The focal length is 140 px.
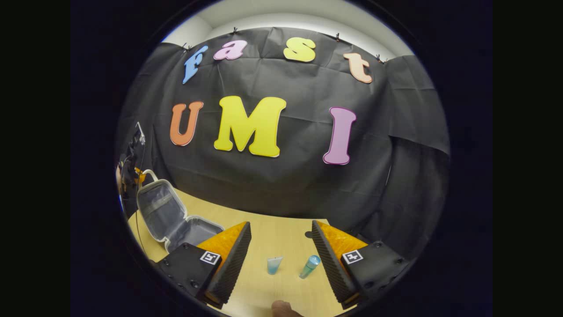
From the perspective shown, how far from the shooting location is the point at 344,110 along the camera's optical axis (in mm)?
607

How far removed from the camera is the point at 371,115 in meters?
0.628

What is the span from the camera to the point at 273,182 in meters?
0.717

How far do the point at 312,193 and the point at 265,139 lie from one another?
0.395 meters

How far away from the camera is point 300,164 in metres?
0.683

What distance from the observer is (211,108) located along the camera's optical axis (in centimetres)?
64.3

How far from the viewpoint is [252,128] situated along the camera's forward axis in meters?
0.646

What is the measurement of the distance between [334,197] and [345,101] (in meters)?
0.587

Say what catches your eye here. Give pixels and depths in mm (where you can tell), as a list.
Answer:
- wooden table (268, 240): 587 mm
- small bottle (310, 266)
- little tube (274, 265): 352 mm

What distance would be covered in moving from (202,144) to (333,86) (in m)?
0.773

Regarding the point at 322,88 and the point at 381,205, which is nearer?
the point at 322,88

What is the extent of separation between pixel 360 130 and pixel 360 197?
44.4 cm

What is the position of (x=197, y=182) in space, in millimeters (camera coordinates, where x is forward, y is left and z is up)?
(766, 504, -73)

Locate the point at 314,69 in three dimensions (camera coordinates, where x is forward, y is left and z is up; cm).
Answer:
(55.1, -17.2, 59.3)

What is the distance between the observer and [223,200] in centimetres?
77.7

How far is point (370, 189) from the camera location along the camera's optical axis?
0.741 m
